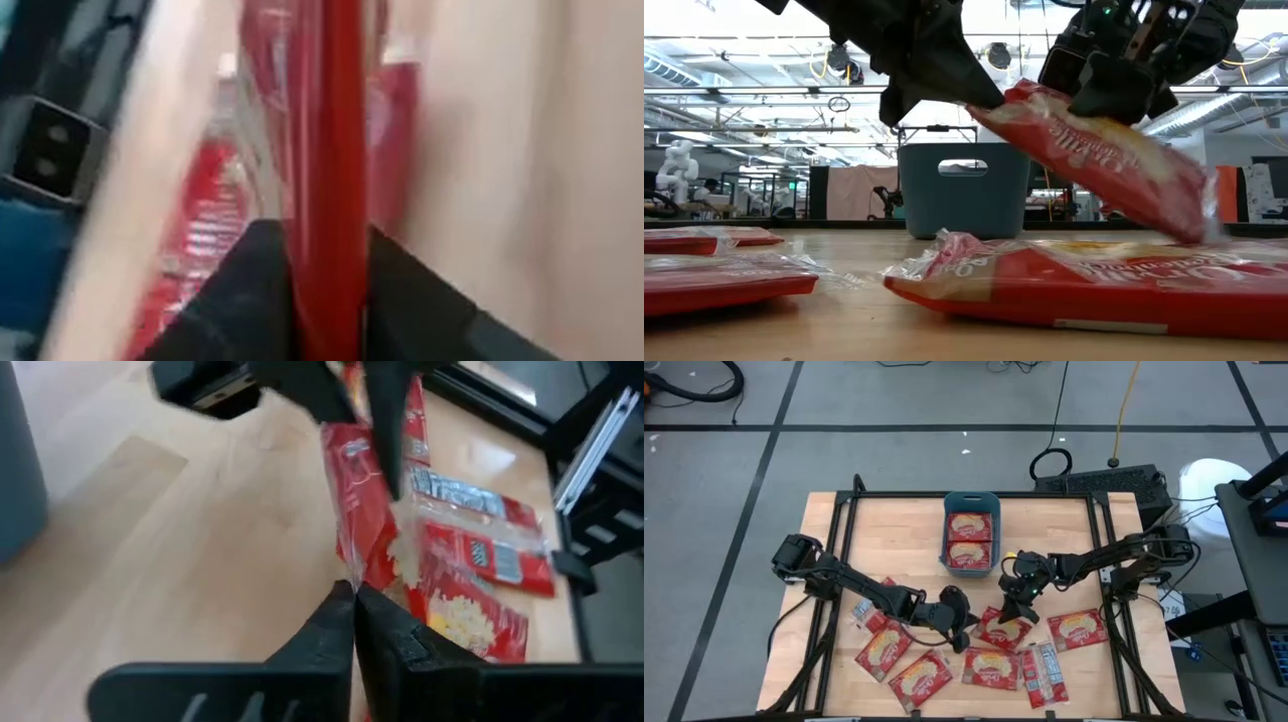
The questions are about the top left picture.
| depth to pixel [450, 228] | 22.6 cm. |
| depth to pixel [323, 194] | 7.8 cm. |
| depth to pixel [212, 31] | 34.9 cm. |
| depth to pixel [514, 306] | 20.5 cm. |
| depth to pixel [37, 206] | 34.7 cm. |
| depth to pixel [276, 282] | 8.3 cm. |
